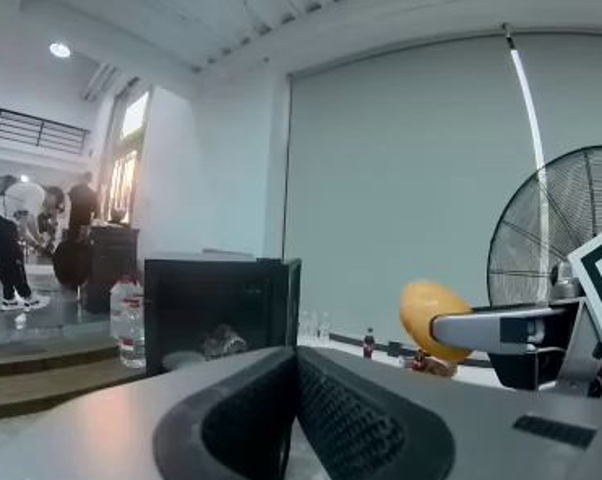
Prompt: Depth estimate for the spot at [422, 98], please.
Response: Estimated at 1.55 m.

Prompt: Estimate the camera's range to the spot at [148, 339].
Response: The spot at [148, 339] sits about 0.61 m away.

Prompt: Quick one: depth of the spot at [224, 239]?
Response: Depth: 2.13 m.

Prompt: Please report the distance between the lens and the spot at [219, 34].
Response: Somewhere near 1.90 m.

Prompt: Please identify which of the spot at [349, 15] and the spot at [341, 365] is nearest the camera.
Response: The spot at [341, 365], it seems.

Prompt: What's the distance to the spot at [419, 117] from the camera position?
Response: Approximately 1.56 m.

